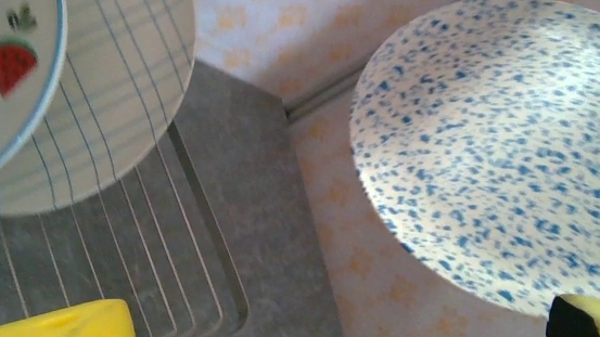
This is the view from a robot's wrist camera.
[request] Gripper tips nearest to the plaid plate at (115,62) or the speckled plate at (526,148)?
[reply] the speckled plate
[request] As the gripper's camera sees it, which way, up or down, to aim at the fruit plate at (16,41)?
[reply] up
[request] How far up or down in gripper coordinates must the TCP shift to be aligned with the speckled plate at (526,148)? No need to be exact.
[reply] down by 5 centimetres
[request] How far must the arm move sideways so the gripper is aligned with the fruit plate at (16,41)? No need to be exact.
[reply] left by 20 centimetres
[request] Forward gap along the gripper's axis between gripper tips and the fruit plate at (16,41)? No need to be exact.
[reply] 20 centimetres
